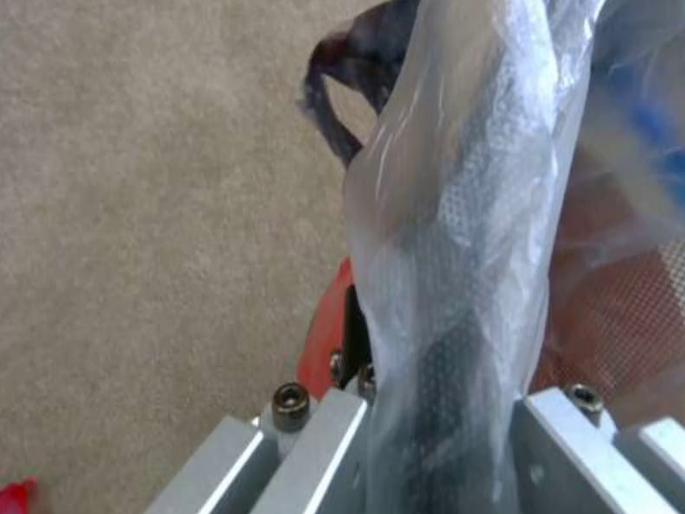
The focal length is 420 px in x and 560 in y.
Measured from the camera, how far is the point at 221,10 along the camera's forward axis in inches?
23.00

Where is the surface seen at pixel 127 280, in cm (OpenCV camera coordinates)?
(-20.0, 1.7, 40.3)

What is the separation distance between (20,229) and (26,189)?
0.106 feet

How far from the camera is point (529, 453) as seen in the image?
0.086m

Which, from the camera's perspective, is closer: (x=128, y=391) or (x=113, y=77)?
(x=128, y=391)

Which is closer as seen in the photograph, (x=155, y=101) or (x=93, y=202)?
(x=93, y=202)

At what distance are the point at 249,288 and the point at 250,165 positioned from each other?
0.121 m

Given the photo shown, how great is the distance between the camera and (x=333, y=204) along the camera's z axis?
1.736ft

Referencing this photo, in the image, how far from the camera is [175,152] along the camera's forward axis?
0.470 meters

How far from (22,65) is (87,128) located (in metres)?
0.082

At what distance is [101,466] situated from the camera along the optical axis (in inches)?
13.55

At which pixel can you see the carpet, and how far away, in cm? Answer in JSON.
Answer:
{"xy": [125, 414], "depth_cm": 36.2}

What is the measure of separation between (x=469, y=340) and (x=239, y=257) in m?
0.388

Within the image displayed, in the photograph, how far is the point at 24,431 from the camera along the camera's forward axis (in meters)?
0.337

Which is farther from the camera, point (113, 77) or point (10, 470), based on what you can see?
point (113, 77)

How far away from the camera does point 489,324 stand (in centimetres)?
9.0

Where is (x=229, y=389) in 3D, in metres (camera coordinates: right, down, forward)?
(-0.105, 0.093, 0.398)

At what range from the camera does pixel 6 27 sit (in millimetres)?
463
